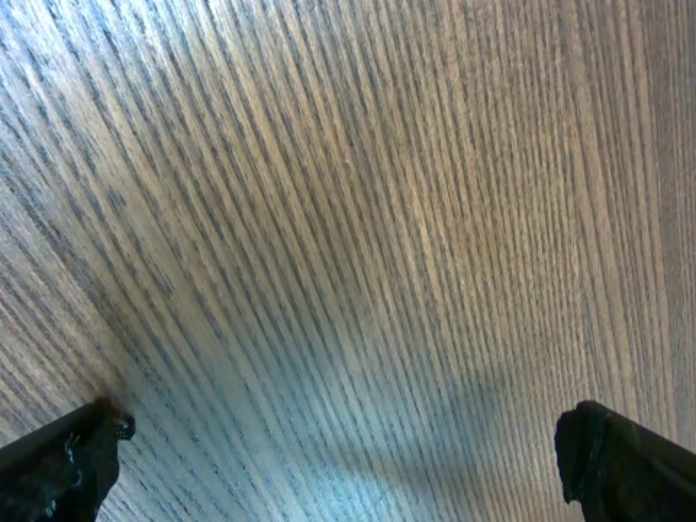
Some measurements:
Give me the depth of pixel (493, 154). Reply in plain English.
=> Estimated at 10.4 cm.
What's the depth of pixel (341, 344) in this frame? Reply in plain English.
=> 11.0 cm.
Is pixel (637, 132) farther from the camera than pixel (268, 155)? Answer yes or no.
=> Yes
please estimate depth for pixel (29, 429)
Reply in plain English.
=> Pixel (29, 429) sits about 9.5 cm away.
